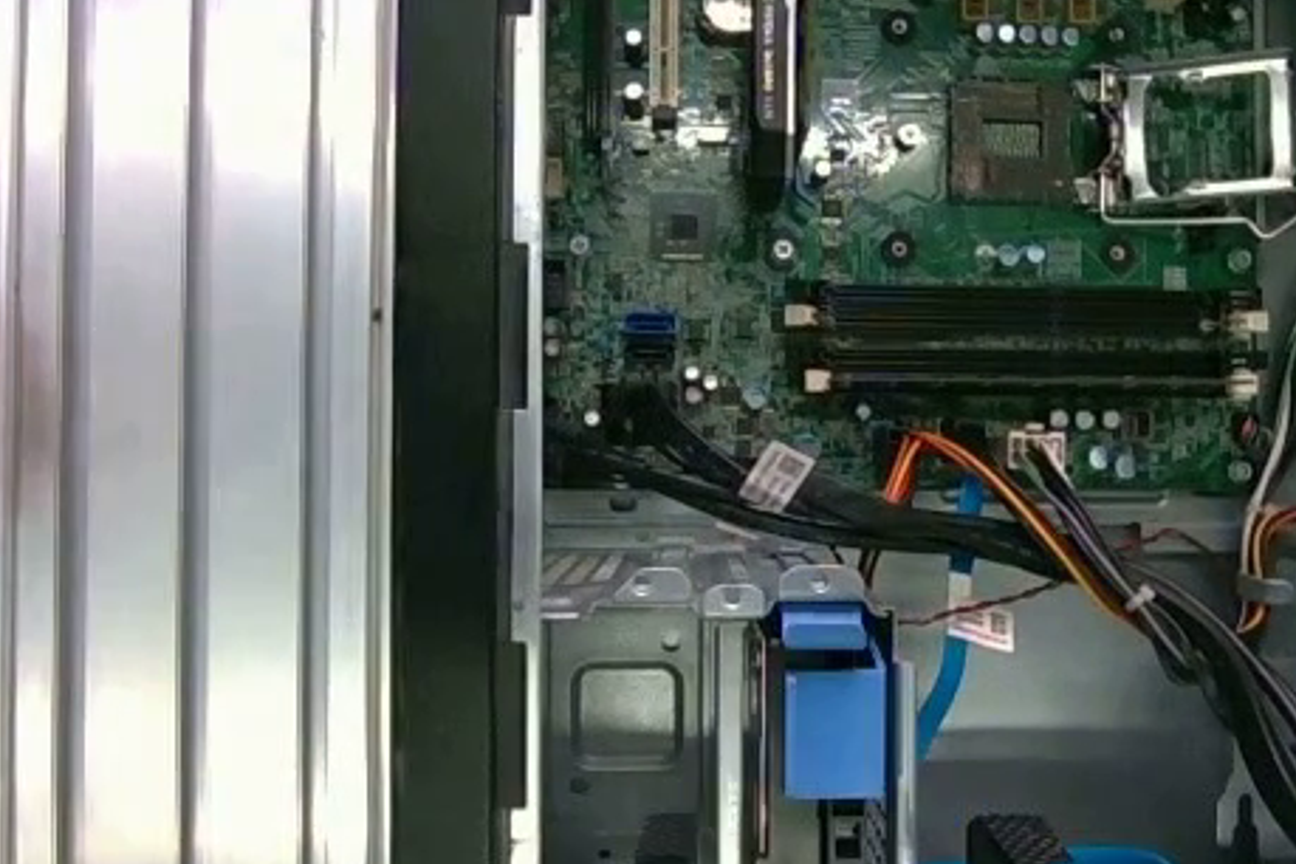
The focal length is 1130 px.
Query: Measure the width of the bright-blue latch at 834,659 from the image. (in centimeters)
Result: 2.1 cm.
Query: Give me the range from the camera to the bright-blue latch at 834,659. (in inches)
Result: 9.2 in.
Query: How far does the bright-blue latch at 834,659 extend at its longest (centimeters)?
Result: 4.0 cm.
